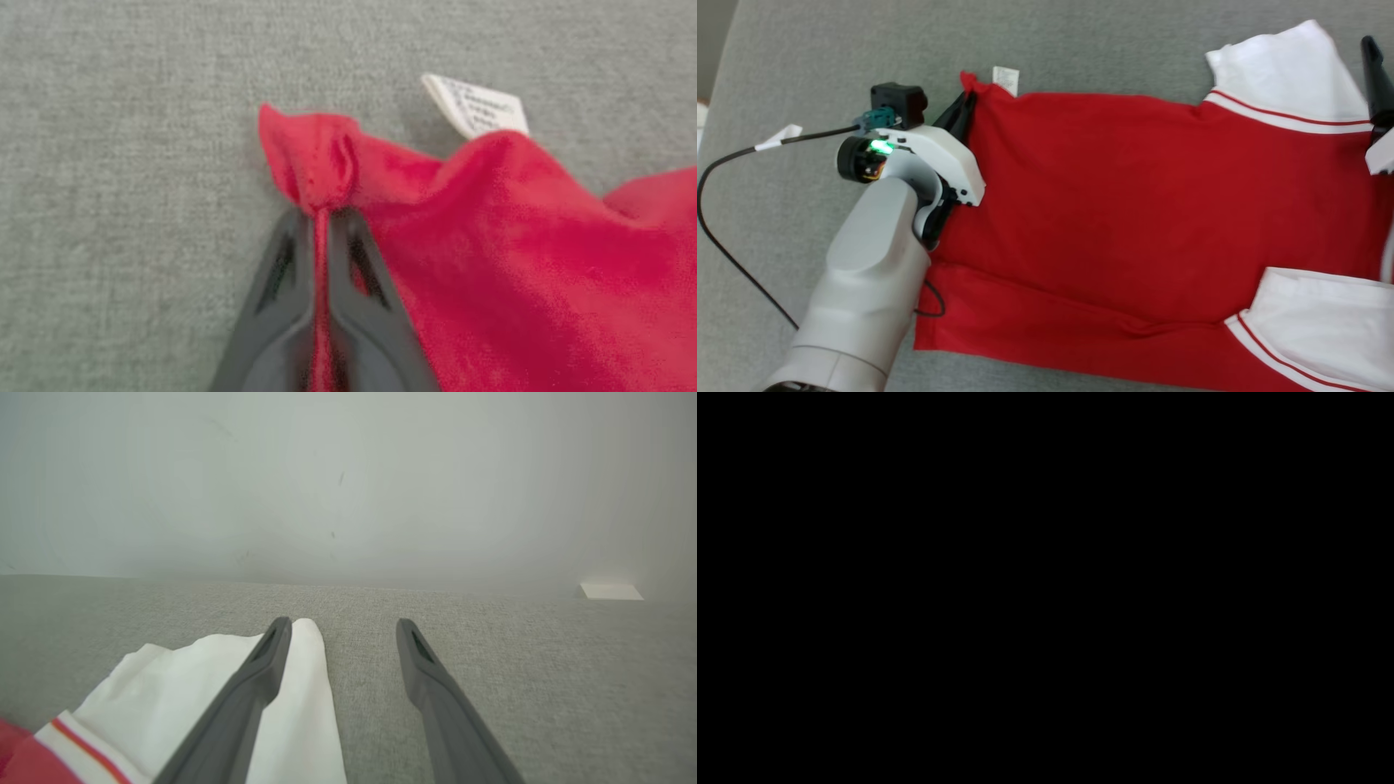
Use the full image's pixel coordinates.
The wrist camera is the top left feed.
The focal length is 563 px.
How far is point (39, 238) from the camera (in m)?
0.097
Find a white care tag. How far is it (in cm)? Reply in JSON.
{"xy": [476, 106], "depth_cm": 11.6}
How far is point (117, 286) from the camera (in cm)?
9.4
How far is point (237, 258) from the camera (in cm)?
9.8
